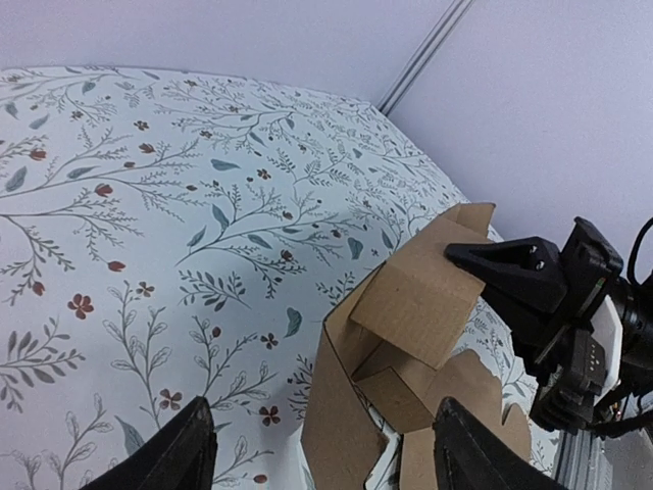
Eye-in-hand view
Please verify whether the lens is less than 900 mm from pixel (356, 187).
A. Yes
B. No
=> A
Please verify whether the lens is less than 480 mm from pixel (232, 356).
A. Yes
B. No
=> A
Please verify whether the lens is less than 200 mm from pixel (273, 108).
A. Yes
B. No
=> B
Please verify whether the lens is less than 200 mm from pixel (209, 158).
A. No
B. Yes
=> A
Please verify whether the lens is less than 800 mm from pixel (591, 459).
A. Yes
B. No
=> A
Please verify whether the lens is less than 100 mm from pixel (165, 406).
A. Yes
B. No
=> B
